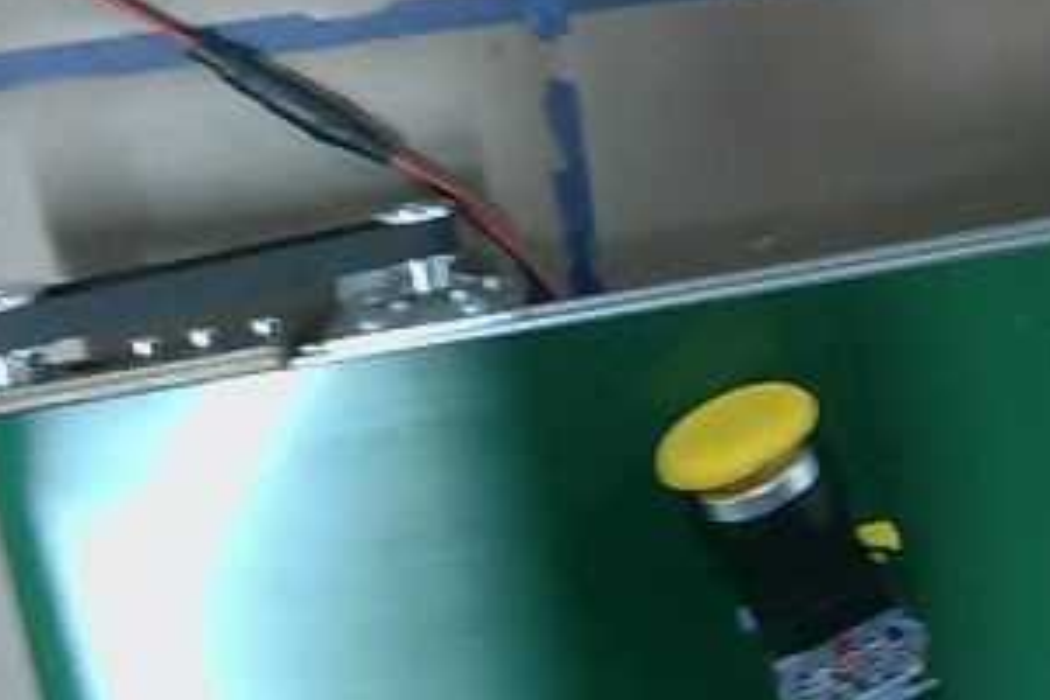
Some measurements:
what depth is the yellow-capped button located at column 740, row 435 at 382 millimeters
How far does the yellow-capped button located at column 740, row 435 extend at its longest? 41 millimeters
How wide does the yellow-capped button located at column 740, row 435 measure? 22 millimeters
